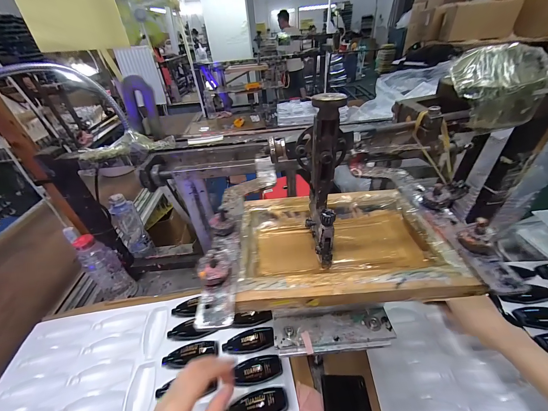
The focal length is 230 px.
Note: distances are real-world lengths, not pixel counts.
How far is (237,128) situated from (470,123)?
157.4 cm

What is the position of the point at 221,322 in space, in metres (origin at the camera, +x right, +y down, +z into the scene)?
(-0.045, 0.101, 0.200)

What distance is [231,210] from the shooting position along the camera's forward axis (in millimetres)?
323

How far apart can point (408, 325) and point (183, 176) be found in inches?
20.34

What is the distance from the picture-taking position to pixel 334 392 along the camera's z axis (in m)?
0.514

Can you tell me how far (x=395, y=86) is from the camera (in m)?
1.362

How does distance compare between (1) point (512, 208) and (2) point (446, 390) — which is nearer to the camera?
(2) point (446, 390)

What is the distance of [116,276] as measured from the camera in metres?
0.558

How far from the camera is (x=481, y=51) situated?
0.754ft

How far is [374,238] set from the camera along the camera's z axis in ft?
0.986

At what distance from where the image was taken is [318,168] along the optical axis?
0.229 meters

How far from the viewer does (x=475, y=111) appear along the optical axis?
9.13 inches

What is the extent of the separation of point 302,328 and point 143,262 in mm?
523

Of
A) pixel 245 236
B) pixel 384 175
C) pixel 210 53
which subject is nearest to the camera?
pixel 245 236

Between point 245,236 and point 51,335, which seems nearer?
point 245,236

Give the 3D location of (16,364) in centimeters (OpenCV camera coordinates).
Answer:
(-51.0, 31.6, 45.9)

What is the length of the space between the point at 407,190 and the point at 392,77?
4.674 ft

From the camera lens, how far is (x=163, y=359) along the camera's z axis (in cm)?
45.0

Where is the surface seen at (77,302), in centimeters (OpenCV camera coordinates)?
(-56.4, 27.7, 66.5)

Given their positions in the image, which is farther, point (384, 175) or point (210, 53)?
point (210, 53)

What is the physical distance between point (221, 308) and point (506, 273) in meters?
0.265

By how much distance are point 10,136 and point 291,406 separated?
651 millimetres

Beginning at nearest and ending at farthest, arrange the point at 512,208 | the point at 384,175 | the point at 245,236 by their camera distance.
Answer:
the point at 245,236
the point at 384,175
the point at 512,208
